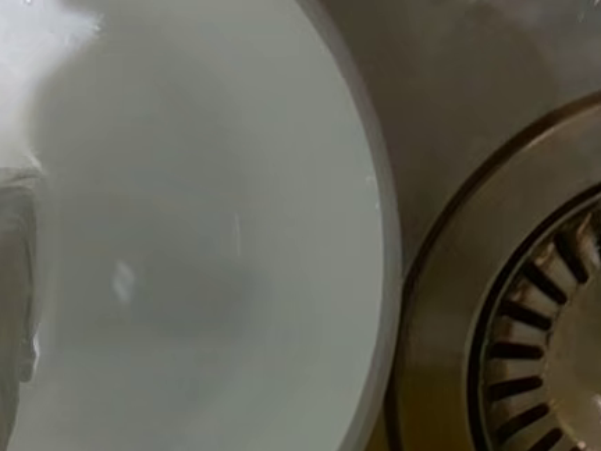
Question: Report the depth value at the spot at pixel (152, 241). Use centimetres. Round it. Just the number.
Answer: 17

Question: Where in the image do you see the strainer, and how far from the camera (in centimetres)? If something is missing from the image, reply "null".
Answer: (586, 389), 19 centimeters

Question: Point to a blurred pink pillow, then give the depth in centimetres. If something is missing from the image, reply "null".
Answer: null

